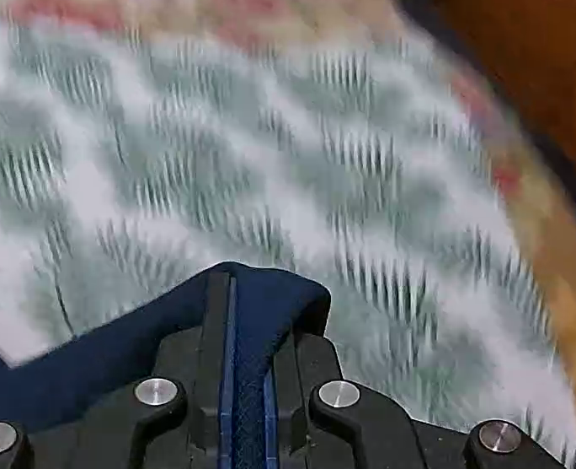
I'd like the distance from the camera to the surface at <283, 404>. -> It's roughly 90 millimetres from the lens.
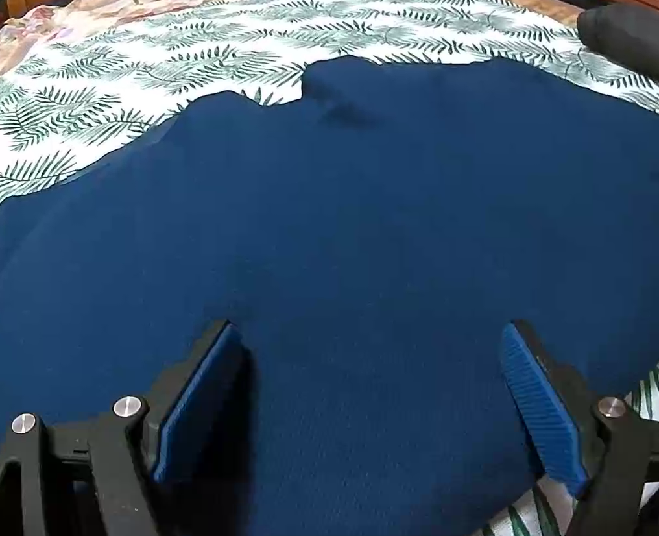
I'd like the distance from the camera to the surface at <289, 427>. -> It's roughly 118 millimetres from the lens.
